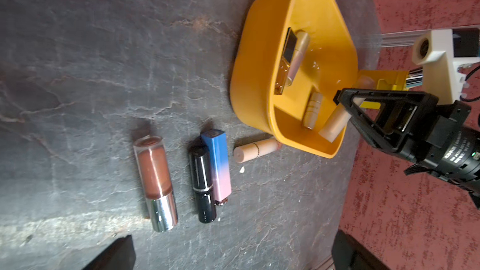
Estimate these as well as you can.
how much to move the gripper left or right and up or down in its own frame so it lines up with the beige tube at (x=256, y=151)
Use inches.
It's 1.1 in right and 2.2 in down.
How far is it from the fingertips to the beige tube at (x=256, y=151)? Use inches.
6.7 in, roughly.
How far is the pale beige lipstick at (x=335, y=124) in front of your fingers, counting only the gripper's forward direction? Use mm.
About 201 mm.
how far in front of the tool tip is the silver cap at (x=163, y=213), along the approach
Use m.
About 0.063 m along the axis.
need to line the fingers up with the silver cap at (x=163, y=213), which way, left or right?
left
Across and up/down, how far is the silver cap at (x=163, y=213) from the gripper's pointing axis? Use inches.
Shift 2.3 in left and 2.0 in down.
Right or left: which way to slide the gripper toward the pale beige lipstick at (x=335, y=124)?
Easy: right.
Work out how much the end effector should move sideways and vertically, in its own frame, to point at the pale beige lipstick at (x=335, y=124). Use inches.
Shift 5.6 in right and 1.6 in down.
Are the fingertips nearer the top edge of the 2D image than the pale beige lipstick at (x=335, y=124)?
No.
